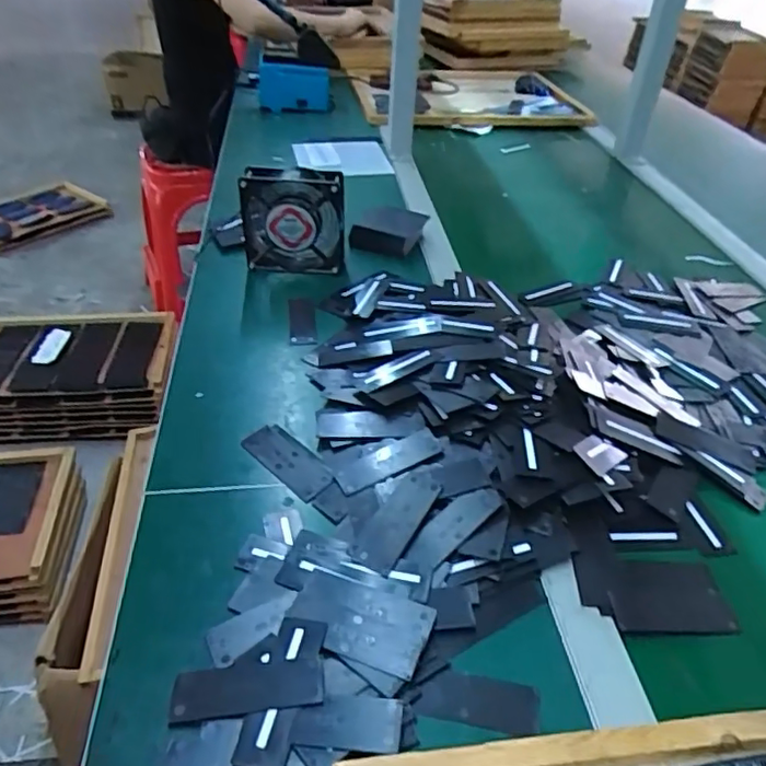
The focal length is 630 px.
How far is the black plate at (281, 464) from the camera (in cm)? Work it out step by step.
Opposite edges: (255, 430), (323, 490)
True size ≈ 7.9 cm
Size in the image = √((323 − 255)² + (490 − 430)²) = 91 px
Depth = focal length × true size ÷ size in the image = 630 × 7.9 ÷ 91 = 54.7 cm
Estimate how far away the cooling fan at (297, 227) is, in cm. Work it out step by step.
Opposite edges: (291, 168), (291, 273)
True size ≈ 13.0 cm
Size in the image = 273 − 168 = 105 px
Depth = focal length × true size ÷ size in the image = 630 × 13.0 ÷ 105 = 78.0 cm
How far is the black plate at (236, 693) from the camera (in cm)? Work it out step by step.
Opposite edges: (170, 700), (322, 678)
True size ≈ 9.5 cm
Size in the image = √((322 − 170)² + (700 − 678)²) = 154 px
Depth = focal length × true size ÷ size in the image = 630 × 9.5 ÷ 154 = 38.9 cm
